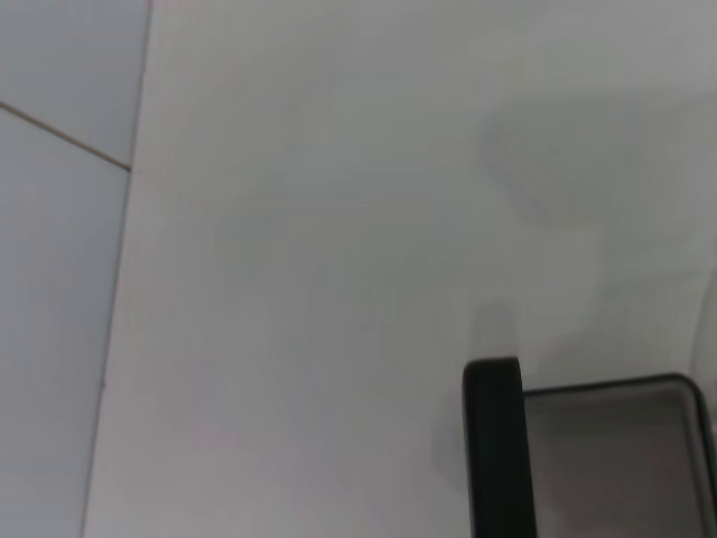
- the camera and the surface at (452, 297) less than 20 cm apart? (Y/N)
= N
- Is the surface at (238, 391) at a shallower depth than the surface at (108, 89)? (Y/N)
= Y
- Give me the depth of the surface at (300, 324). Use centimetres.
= 35.0
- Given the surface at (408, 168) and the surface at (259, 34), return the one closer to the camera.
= surface at (408, 168)
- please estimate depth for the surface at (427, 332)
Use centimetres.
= 30.8
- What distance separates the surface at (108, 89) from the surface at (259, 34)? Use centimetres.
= 10.4
